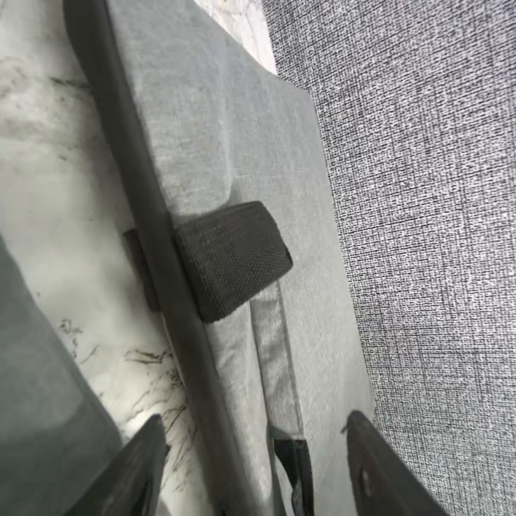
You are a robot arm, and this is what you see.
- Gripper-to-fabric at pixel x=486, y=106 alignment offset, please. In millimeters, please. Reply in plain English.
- About 284mm to the right and 86mm up.
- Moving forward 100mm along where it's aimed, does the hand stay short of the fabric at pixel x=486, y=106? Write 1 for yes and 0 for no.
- 1
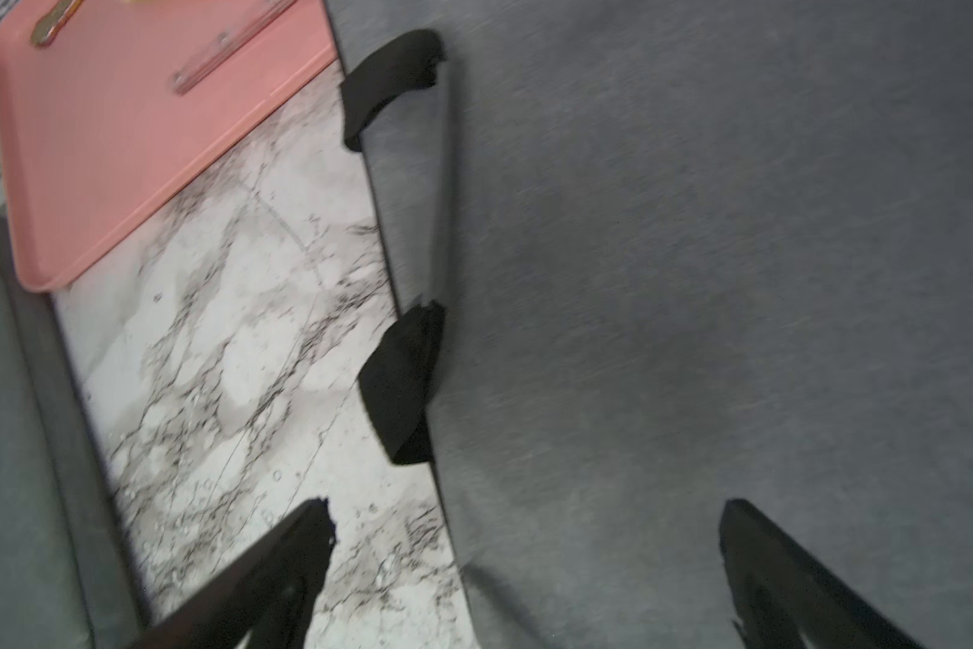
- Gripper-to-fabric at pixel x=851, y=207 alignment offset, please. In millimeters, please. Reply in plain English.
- About 109mm to the right and 53mm up.
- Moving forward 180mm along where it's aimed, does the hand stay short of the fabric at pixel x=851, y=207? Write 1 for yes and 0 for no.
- 0
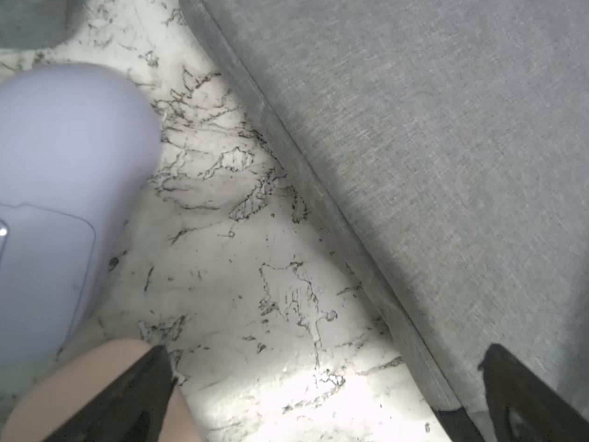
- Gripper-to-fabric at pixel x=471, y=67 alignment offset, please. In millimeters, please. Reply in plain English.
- About 80mm to the right and 63mm up.
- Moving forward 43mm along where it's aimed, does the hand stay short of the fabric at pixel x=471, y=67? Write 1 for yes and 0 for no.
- 1
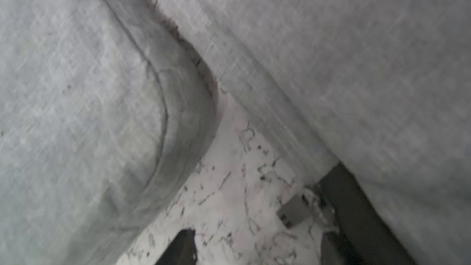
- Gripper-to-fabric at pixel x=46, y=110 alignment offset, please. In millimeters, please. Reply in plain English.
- About 79mm to the left and 40mm up.
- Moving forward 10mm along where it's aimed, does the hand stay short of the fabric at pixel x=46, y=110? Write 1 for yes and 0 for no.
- 1
